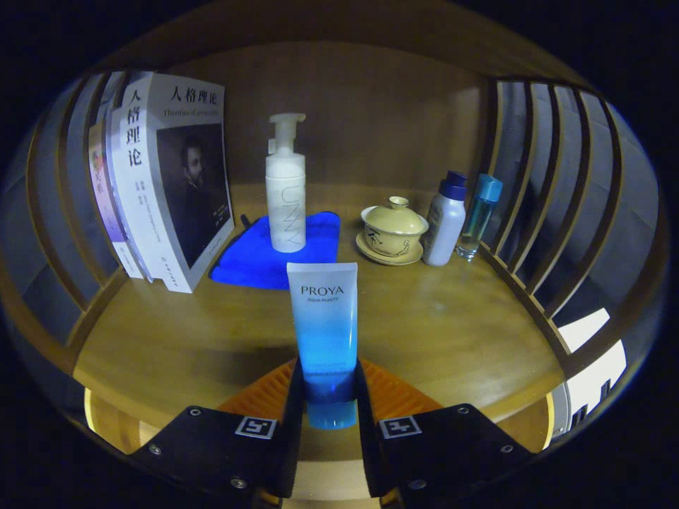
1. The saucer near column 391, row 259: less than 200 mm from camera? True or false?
false
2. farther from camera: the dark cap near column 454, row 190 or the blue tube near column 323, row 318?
Looks like the dark cap.
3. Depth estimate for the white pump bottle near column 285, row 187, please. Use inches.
Roughly 8.7 in from the viewpoint.
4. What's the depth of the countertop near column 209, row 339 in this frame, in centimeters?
Estimated at 16.9 cm.
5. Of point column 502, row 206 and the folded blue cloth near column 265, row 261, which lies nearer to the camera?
The folded blue cloth near column 265, row 261 is nearer the lens.
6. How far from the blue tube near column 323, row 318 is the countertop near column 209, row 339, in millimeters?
Around 134 mm.
